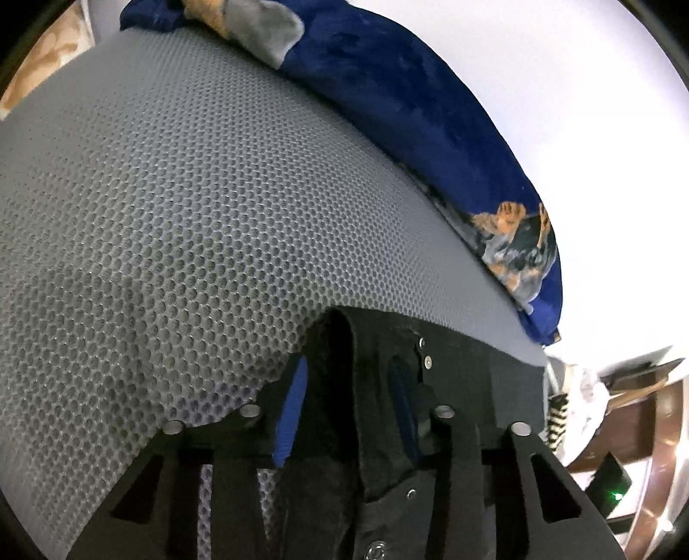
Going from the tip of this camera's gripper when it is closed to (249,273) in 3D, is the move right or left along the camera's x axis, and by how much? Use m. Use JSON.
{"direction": "left", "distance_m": 0.048}

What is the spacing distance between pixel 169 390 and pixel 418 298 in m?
0.19

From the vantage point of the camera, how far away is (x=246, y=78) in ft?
0.48

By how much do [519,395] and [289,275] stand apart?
453 millimetres

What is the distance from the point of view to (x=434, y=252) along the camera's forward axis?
25.3cm

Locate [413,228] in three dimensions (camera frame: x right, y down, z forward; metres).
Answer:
(0.064, -0.060, 0.238)

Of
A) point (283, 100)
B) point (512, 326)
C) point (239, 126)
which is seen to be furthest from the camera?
point (512, 326)

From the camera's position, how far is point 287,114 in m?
0.17

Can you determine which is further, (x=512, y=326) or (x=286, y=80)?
(x=512, y=326)

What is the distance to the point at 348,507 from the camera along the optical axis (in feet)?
0.37

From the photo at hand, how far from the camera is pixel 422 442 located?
0.217 feet

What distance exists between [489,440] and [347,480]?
3.54 inches

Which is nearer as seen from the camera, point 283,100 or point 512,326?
point 283,100

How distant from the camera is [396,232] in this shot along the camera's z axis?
217 millimetres

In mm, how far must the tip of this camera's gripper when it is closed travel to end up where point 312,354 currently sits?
18

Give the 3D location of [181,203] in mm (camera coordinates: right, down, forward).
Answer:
(-82, -44, 109)

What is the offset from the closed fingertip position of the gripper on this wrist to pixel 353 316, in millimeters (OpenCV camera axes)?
(5, -22, 10)

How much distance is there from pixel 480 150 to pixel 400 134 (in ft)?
0.27

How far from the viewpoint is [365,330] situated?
14.4 centimetres

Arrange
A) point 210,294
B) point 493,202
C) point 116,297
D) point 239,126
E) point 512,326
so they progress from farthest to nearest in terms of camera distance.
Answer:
point 512,326 > point 493,202 > point 239,126 > point 210,294 > point 116,297

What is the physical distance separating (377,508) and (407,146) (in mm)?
281

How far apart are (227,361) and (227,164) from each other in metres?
0.11

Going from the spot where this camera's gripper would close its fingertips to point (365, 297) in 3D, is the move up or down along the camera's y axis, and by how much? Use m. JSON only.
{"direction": "up", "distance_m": 0.031}

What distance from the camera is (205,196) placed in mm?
118

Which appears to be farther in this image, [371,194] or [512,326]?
[512,326]

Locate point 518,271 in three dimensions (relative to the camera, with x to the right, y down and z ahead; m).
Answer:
(0.255, -0.030, 0.332)

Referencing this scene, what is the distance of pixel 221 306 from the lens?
116 mm
